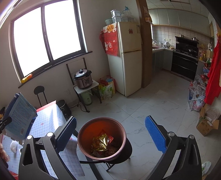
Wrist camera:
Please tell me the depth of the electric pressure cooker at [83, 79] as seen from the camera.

121 cm.

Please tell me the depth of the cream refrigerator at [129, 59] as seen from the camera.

130 cm.

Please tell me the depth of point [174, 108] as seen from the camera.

121 cm.

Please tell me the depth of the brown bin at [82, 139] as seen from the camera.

41 cm.

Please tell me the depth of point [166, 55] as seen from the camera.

214 cm.

